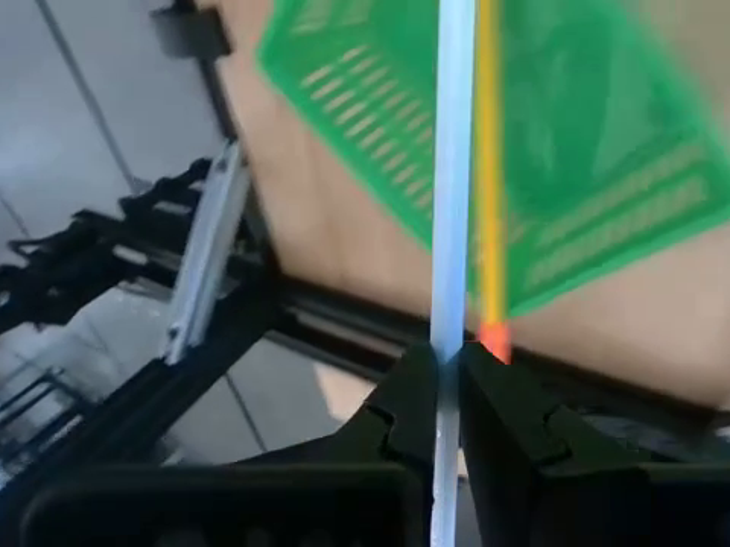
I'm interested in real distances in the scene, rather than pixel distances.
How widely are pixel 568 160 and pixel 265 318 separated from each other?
0.817 feet

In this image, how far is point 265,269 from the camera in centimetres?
38.5

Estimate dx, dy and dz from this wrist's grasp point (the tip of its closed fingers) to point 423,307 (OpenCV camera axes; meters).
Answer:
(0.021, 0.003, 0.217)

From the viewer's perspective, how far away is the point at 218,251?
0.343 m

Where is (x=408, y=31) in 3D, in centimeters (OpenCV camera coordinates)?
(1.9, -10.5, 21.3)

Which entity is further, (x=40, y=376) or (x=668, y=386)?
(x=40, y=376)

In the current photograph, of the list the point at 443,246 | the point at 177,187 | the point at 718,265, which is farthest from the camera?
the point at 177,187

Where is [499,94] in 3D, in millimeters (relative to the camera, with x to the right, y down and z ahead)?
(59, -78, 210)

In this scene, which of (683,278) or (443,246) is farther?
(683,278)

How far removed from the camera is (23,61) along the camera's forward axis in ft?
6.341

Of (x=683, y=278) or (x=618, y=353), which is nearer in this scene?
(x=683, y=278)

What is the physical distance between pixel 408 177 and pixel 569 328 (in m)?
0.131

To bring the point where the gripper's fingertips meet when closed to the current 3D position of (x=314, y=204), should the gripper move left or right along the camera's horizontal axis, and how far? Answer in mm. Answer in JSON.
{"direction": "left", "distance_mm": 51}

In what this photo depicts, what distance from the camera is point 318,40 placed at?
0.664 ft

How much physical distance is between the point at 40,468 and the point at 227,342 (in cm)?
12.3

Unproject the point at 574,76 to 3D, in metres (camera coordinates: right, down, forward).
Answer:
(0.083, -0.078, 0.188)

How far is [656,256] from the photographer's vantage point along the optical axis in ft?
0.697

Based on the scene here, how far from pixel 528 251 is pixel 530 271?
1.3 centimetres

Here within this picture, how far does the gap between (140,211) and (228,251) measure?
18.7 cm

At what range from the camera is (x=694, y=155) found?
15.7cm

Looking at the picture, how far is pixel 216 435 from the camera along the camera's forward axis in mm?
3630

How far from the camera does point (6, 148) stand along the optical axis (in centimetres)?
252.1

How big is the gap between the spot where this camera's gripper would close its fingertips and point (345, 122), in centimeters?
13.1

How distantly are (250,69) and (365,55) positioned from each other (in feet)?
0.323

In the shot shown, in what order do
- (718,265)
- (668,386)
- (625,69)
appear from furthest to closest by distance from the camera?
(668,386)
(718,265)
(625,69)

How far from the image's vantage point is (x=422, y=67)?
0.720 ft

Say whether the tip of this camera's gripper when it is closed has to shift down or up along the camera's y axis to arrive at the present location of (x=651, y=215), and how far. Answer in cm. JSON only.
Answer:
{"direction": "up", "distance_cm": 3.9}
